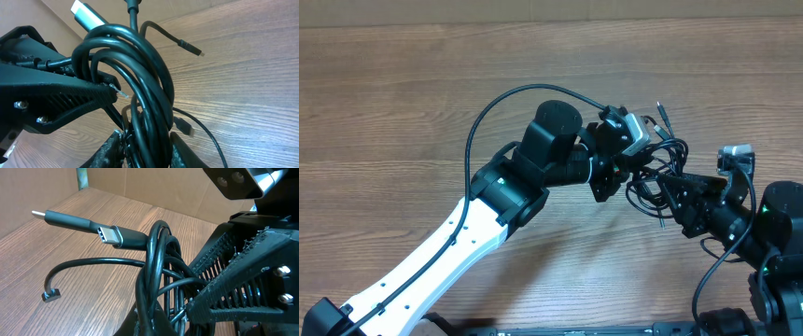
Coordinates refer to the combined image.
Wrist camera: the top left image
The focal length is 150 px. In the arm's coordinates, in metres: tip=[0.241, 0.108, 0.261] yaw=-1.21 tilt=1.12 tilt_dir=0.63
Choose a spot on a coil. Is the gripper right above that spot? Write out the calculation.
Coil: at (145, 79)
Where the gripper would land: (147, 138)
Gap right in the picture ≈ 0.018 m
Gap up in the picture ≈ 0.016 m
Picture right, in the arm's axes = (cos(yaw), sin(yaw)) = (cos(-1.21), sin(-1.21)) = (0.353, -0.936)
Picture up, in the arm's axes = (-sin(yaw), cos(yaw)) = (0.936, 0.353)
Move = gap right × picture right + gap up × picture up = 0.018 × (0.353, -0.936) + 0.016 × (0.936, 0.353) = (0.021, -0.011) m
Target = tip + move = (0.241, 0.108) + (0.021, -0.011) = (0.262, 0.097) m
Length of the move = √(0.021² + (-0.011)²) = 0.024 m
Lined up (within 0.02 m)? 0.024 ≥ 0.02, so no
